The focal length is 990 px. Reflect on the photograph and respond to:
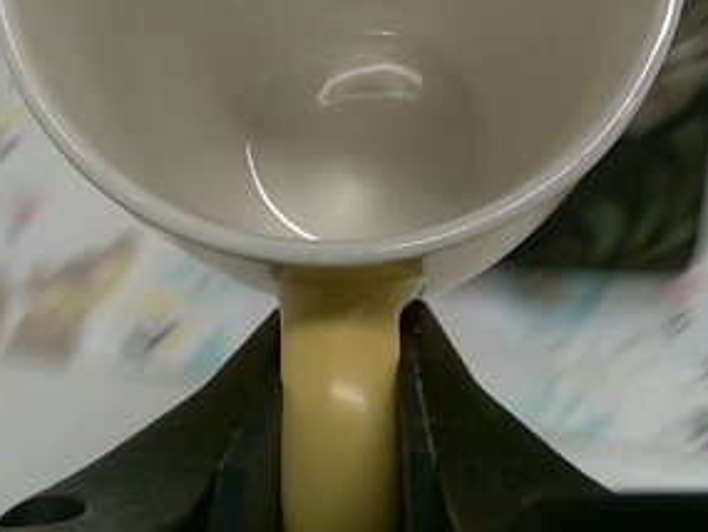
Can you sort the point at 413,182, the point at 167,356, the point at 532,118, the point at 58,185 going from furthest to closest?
1. the point at 58,185
2. the point at 167,356
3. the point at 413,182
4. the point at 532,118

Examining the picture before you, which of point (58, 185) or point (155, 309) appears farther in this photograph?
point (58, 185)

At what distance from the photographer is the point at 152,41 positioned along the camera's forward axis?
15.4cm

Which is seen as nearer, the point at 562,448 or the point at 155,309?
the point at 562,448

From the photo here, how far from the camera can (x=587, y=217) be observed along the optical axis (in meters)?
0.391

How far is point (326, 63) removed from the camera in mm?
192

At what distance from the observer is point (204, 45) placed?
169mm

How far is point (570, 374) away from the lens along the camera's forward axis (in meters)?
0.380

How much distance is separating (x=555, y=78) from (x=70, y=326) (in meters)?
0.331

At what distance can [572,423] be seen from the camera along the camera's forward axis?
37.3 centimetres

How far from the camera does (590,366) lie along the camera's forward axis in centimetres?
37.9

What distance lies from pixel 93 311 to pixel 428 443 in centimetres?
36.5

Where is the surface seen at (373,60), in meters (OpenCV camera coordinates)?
(0.004, -0.040, 0.192)

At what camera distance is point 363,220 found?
0.184 metres

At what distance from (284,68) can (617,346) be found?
9.18 inches

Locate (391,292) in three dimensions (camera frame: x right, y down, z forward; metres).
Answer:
(0.005, 0.003, 0.123)

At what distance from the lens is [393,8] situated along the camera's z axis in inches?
7.21

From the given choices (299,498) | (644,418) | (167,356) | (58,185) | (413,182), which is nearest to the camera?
(299,498)

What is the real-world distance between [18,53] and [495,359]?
0.298 m

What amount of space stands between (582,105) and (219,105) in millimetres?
73

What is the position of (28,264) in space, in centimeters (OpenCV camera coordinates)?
(-14.8, -0.1, 45.4)

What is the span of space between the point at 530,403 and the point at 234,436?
11.68 inches

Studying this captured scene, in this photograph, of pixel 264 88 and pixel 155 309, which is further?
pixel 155 309
